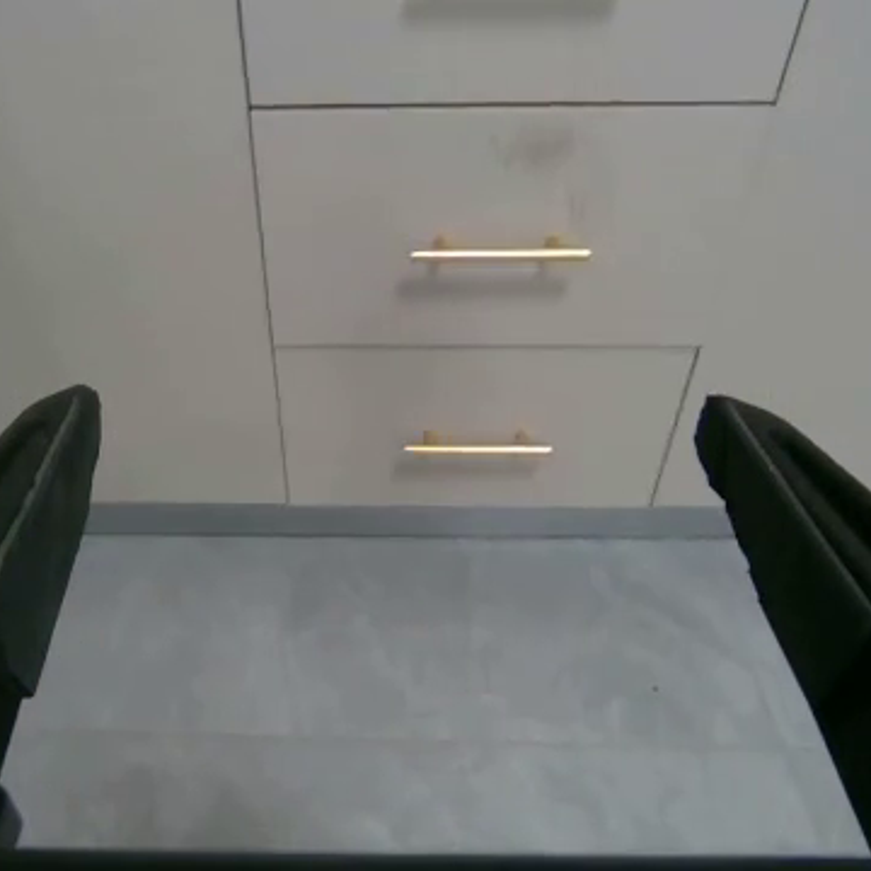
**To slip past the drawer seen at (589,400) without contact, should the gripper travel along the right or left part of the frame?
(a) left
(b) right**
(a) left

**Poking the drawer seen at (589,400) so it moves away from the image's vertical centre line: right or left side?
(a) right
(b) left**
(b) left

